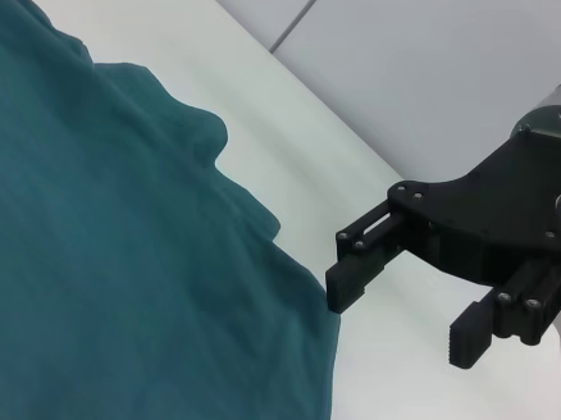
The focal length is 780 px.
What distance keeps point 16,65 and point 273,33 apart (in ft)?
1.371

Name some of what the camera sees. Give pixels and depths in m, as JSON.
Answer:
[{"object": "blue shirt", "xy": [44, 261], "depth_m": 0.350}]

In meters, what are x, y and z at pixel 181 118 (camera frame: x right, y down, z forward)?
(-0.070, -0.064, 0.544)

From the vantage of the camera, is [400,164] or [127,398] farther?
[400,164]

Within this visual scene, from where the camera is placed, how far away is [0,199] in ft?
1.178

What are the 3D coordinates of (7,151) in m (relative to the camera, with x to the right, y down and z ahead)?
(-0.137, -0.029, 0.385)

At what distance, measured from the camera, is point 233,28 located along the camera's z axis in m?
0.790

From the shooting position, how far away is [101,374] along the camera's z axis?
0.325 meters

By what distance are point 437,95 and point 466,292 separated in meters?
0.208

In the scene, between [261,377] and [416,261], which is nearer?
[261,377]

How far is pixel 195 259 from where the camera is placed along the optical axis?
434 mm

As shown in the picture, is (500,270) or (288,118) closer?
(500,270)

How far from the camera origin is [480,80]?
2.528 feet

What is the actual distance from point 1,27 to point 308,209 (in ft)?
0.838

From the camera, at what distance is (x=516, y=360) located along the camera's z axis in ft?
2.162

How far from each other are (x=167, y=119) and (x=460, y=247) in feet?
0.871

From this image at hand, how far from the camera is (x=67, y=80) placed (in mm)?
464

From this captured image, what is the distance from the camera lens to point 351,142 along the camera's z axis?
0.785m
